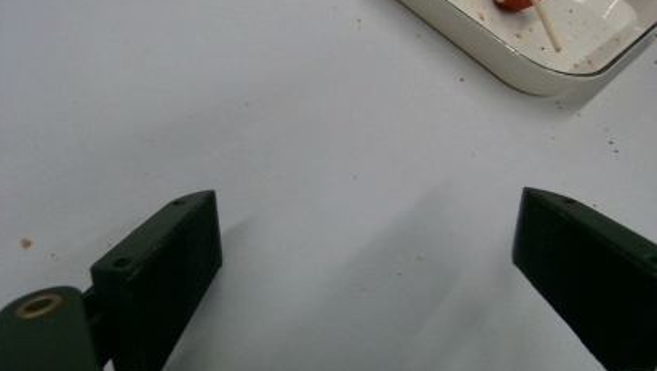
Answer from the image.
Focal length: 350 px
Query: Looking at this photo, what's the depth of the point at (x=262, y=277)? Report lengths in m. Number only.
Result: 0.104
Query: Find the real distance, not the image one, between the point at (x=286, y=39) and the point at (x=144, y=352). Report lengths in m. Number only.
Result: 0.137
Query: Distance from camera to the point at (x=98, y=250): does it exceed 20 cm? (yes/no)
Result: no
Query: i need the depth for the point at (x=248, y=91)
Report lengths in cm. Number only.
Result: 13.9
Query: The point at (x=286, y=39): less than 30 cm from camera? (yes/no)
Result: yes
